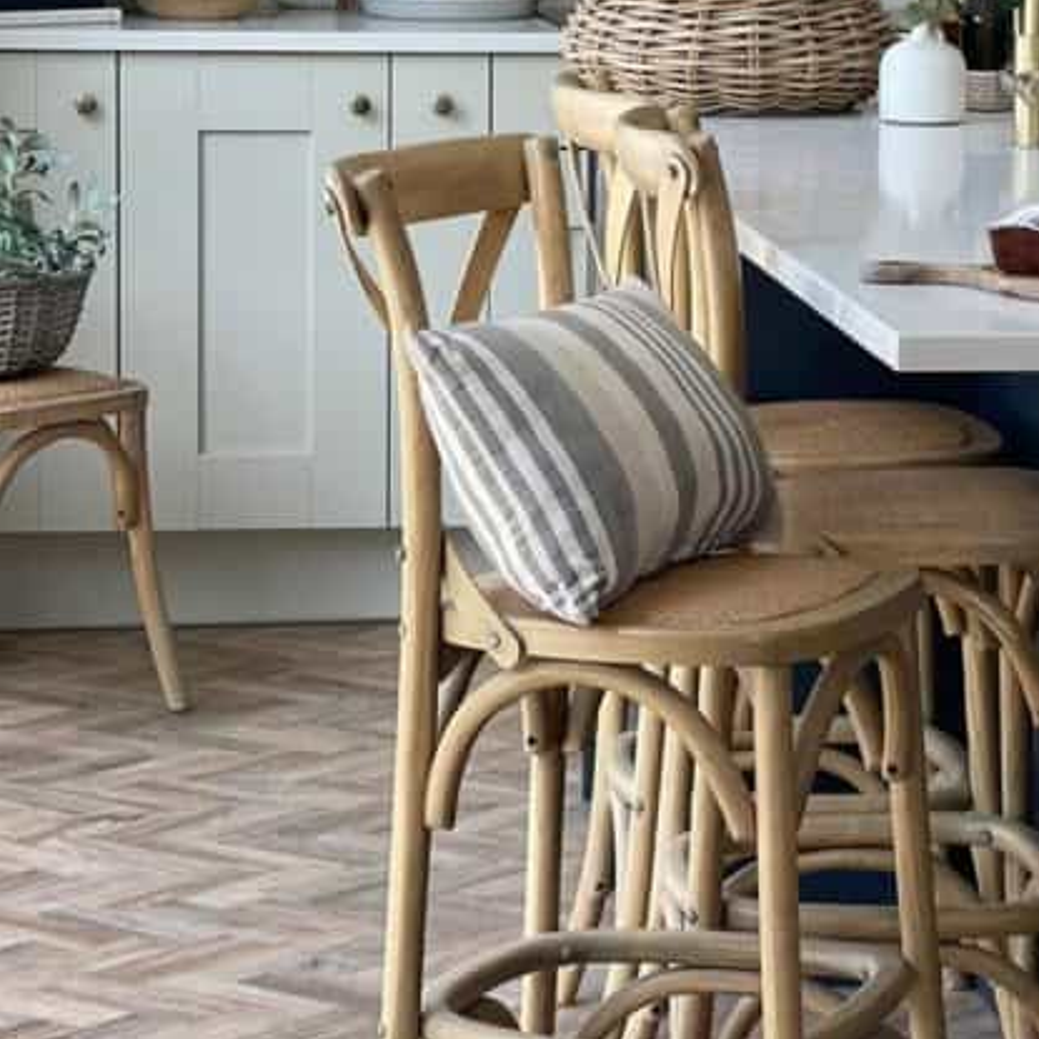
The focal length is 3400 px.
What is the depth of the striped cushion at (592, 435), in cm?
271.5
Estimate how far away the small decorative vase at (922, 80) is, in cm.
427.0
